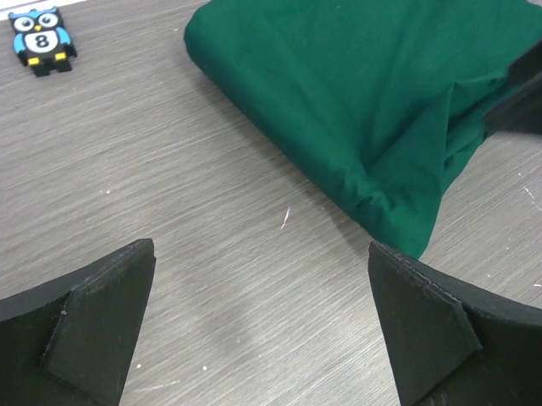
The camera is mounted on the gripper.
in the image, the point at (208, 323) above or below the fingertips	Below.
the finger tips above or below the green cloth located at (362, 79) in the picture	Below.
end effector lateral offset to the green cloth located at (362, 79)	Right 104 millimetres.
